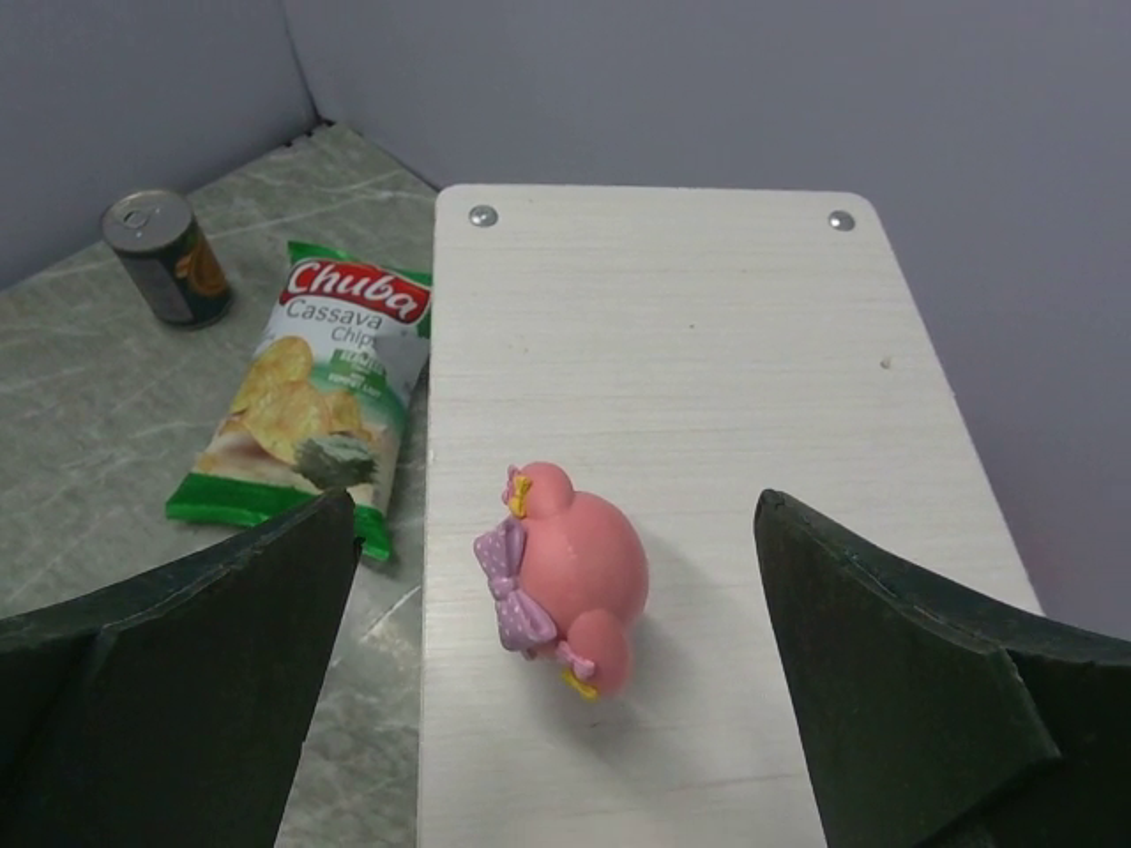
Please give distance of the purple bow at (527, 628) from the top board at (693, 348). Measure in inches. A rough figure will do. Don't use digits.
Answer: Six inches.
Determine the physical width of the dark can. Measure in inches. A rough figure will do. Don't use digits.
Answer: Three inches.
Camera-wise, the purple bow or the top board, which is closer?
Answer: The purple bow.
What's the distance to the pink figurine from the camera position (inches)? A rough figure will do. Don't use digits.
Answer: Six inches.
